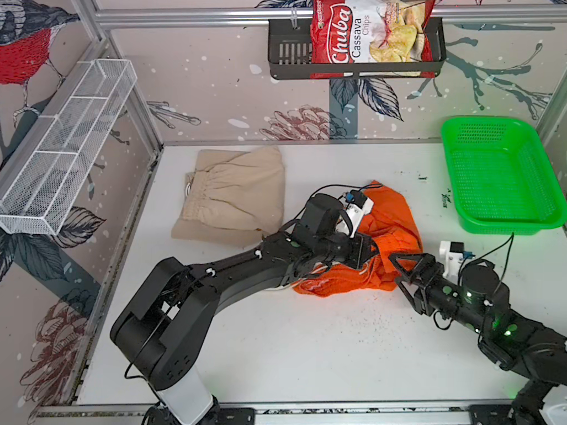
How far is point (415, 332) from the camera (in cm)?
86.9
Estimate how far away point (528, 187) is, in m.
1.092
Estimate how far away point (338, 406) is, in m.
0.784
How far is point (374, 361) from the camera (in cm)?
83.8
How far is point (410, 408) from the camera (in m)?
0.780
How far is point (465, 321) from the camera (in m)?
0.687
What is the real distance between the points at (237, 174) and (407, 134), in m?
0.531
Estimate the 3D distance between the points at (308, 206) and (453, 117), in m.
0.693
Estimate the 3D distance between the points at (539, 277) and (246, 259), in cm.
73.6
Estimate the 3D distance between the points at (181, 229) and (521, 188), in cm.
92.4
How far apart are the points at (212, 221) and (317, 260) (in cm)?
42.7
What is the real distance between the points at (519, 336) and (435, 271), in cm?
16.3
